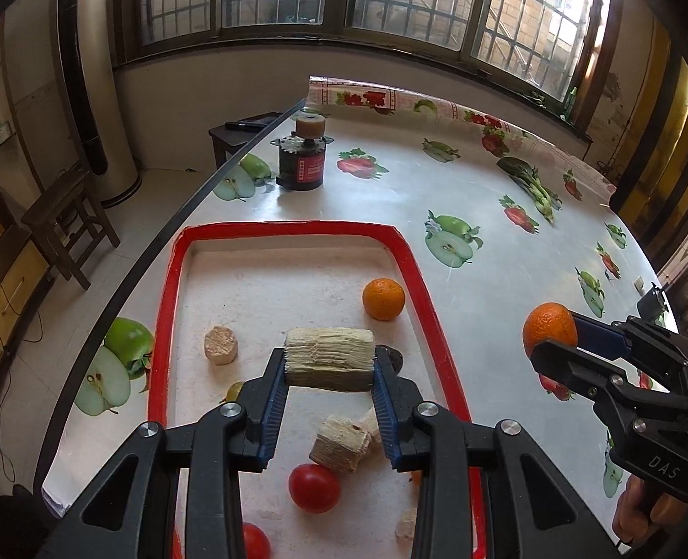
Q: How much distance separates the camera from the fruit-print cloth at 480,276? Reply in plain English.
A: Roughly 28.8 cm from the viewpoint.
Q: Please report the distance between the lens and the leafy green vegetable at 532,189. Reply in plain English.
A: Depth: 43.0 cm.
Q: i need the depth for the red-rimmed tray at 426,303
Reply in plain English.
A: Somewhere near 22.4 cm.
Q: How much distance separates the camera from the beige ridged block at 328,358? Reply in plain English.
A: It's roughly 10.9 cm from the lens.
Q: What's nearer the camera in this picture, the point at 157,190 or the point at 434,320? Reply in plain English.
A: That's the point at 434,320.
